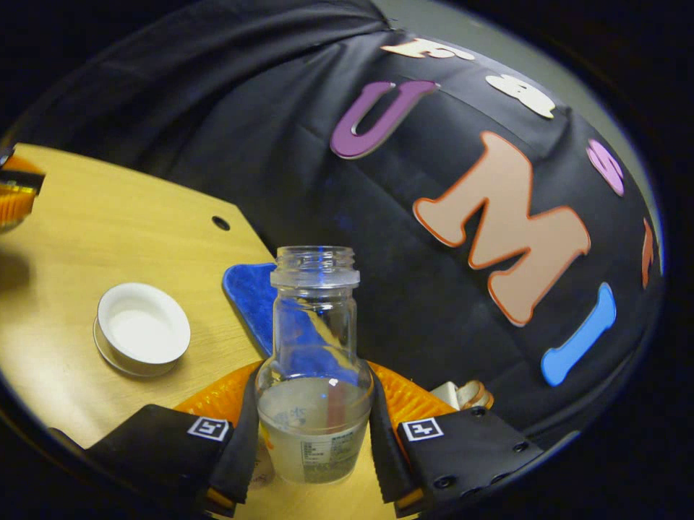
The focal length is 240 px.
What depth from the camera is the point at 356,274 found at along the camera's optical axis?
0.101m

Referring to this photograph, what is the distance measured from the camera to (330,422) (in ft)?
0.258

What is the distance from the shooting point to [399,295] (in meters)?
0.457

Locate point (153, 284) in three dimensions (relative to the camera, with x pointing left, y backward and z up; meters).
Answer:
(0.281, -0.246, -0.040)

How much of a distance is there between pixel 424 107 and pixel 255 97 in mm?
467

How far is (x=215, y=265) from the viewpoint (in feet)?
1.332

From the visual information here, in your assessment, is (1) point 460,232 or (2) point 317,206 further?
(2) point 317,206

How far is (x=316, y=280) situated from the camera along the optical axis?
89mm

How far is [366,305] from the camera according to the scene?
48.5 cm

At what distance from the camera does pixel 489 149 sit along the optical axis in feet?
1.185

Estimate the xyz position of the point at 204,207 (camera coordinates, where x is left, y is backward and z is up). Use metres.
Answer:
(0.402, -0.546, 0.175)

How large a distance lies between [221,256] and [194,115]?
555 mm

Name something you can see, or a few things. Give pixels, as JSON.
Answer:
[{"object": "clear water bottle", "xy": [315, 318]}]

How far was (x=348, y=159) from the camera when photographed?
1.636 feet

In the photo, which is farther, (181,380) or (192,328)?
(192,328)

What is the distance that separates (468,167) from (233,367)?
0.579 m

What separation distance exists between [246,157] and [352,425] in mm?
681

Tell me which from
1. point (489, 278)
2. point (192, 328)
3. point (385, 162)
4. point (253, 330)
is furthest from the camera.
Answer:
point (385, 162)
